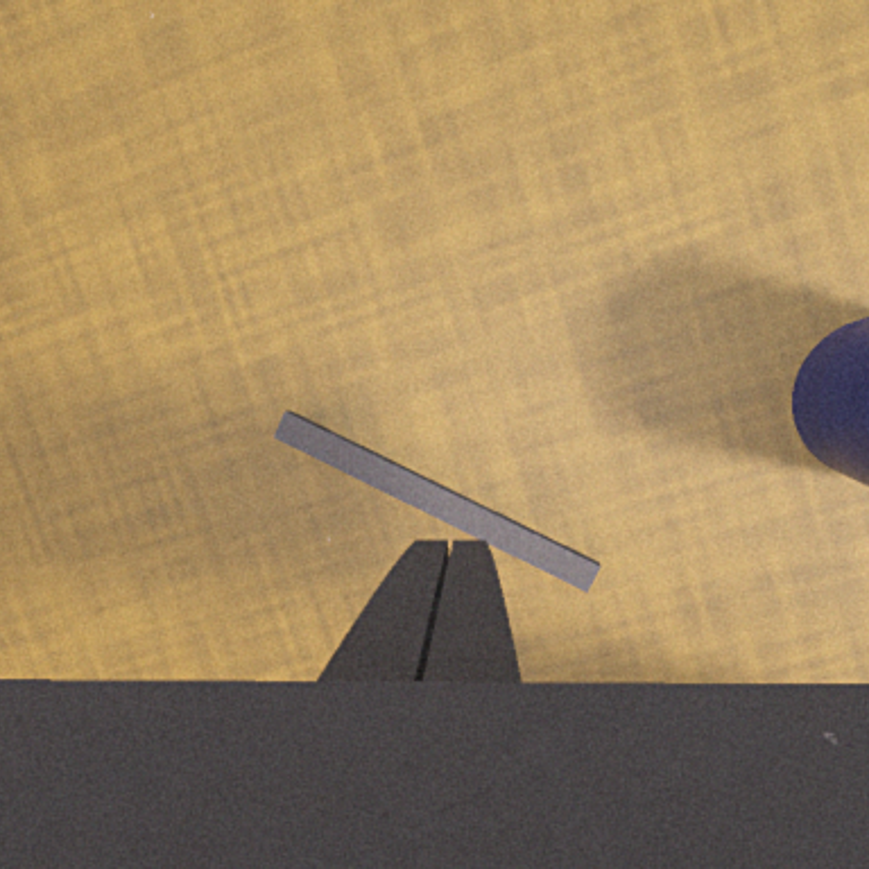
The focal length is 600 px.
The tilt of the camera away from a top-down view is 12 deg.
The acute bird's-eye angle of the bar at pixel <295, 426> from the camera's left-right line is 25 deg.
